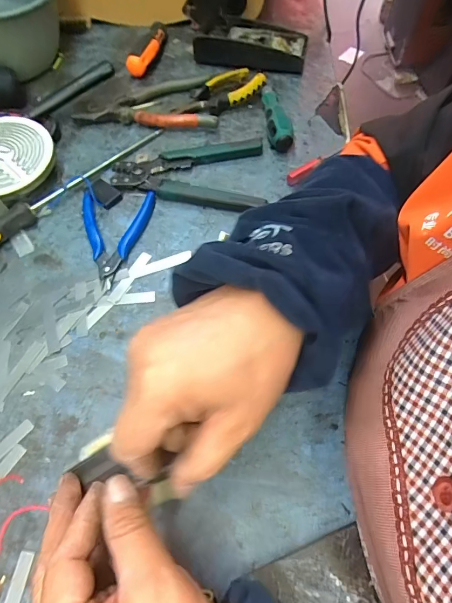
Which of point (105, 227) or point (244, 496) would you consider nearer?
point (244, 496)

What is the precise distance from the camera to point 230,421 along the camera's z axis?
0.20m

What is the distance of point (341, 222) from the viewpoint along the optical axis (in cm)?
24.6

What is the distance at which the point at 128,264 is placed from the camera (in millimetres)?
410

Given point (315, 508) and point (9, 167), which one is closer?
point (315, 508)

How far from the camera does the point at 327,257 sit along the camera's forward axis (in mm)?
227

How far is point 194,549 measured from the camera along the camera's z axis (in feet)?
0.95

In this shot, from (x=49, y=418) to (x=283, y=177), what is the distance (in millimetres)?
362

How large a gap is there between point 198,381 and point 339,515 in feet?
0.65

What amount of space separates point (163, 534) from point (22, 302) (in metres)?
0.26

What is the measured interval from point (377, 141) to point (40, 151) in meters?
0.36

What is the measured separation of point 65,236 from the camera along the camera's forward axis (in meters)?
0.43

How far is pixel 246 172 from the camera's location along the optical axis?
0.47 metres

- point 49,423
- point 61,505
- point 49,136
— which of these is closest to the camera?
point 61,505

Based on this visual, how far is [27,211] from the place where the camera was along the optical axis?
418mm

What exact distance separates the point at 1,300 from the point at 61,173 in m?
0.18

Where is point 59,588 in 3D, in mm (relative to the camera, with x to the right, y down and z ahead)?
(-82, 141, 190)

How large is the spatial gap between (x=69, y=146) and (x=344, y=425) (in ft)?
1.52

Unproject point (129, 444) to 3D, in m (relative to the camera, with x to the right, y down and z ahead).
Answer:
(-0.049, 0.073, 0.197)

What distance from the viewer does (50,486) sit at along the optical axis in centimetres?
31.1

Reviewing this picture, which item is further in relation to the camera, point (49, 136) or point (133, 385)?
point (49, 136)

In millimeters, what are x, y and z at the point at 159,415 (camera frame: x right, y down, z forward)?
(-33, 56, 191)

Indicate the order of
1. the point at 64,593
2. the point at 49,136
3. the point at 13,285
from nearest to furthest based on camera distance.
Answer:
the point at 64,593 < the point at 13,285 < the point at 49,136
